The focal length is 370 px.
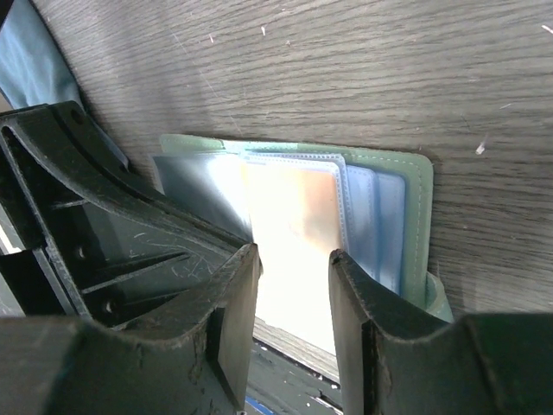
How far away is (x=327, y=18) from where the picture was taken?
12.8cm

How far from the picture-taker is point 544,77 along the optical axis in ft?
0.293

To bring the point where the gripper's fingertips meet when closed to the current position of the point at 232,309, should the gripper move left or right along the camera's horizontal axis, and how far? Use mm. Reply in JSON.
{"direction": "left", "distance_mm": 17}

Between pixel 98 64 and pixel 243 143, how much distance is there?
0.496ft

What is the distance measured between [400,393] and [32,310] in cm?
16.0

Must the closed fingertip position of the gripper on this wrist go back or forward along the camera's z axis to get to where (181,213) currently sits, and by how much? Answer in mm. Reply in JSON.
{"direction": "forward", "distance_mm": 36}

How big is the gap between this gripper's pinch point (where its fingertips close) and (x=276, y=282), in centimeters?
4.3

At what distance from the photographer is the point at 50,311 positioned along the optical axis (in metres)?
0.166

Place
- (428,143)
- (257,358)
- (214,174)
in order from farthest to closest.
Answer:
(257,358), (214,174), (428,143)

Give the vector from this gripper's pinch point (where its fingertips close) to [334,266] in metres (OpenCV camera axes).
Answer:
(0.012, -0.001, -0.030)

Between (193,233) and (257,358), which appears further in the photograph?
(257,358)

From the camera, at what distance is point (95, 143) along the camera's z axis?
183 millimetres

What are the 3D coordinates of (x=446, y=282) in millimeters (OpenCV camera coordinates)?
(60, 27, 128)

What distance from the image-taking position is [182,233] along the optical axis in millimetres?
175

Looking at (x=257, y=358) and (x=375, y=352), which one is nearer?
(x=375, y=352)

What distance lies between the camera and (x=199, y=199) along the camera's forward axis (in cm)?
21.2

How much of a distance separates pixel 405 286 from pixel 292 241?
0.055 metres

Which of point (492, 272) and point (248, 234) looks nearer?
point (492, 272)

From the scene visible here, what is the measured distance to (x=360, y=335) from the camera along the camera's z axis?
69 mm

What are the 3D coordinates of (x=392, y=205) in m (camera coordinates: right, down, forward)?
(0.041, -0.001, 0.129)

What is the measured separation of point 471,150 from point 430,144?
0.042ft

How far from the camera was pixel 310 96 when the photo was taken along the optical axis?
144mm

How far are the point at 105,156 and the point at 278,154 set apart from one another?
8.6 cm

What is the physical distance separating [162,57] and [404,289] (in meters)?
0.171

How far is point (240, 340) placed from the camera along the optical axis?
10.2 cm

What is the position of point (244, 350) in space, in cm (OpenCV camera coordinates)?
(-0.9, 4.2, 11.1)

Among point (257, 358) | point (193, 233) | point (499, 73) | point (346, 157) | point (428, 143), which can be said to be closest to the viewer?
point (499, 73)
